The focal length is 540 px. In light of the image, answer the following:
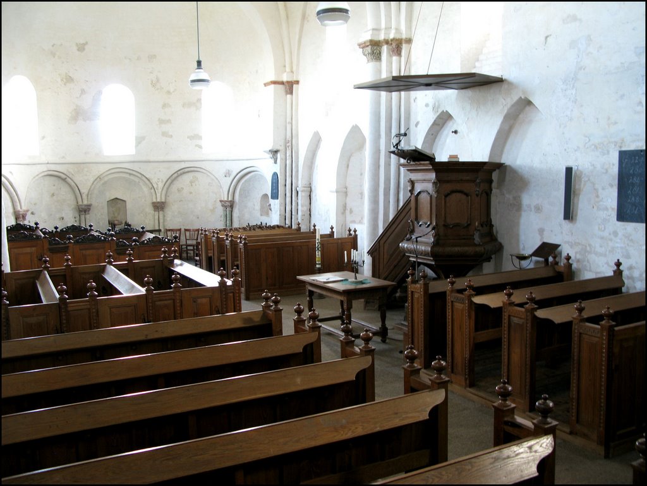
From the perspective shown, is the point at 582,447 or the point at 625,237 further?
the point at 625,237

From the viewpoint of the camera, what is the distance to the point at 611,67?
6.26m

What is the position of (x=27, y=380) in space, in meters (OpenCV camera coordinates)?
(-1.96, 0.91, 3.58)

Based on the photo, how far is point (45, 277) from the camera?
7.60 meters

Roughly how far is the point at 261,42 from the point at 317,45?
2.73 m

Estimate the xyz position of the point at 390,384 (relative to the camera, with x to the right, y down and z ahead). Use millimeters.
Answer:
(760, 1598, 6098)

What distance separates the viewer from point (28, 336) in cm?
589

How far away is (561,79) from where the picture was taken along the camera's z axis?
7.18m

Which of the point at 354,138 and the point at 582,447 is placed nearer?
the point at 582,447

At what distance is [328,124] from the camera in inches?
550

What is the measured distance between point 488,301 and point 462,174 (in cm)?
260

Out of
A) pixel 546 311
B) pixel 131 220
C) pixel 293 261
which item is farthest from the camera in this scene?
pixel 131 220

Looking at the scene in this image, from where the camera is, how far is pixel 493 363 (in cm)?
664

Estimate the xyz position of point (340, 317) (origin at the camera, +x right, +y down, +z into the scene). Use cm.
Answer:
(26, 112, 813)

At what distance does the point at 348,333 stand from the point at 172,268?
4.73 metres

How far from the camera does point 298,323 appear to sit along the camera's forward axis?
15.8 ft

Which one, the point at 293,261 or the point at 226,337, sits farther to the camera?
the point at 293,261

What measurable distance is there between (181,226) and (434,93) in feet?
36.6

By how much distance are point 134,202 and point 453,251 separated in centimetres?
1356

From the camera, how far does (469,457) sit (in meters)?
2.57

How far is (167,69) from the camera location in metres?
17.8

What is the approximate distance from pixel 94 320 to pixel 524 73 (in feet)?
21.7

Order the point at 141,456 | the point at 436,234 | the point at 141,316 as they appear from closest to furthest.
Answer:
the point at 141,456, the point at 141,316, the point at 436,234
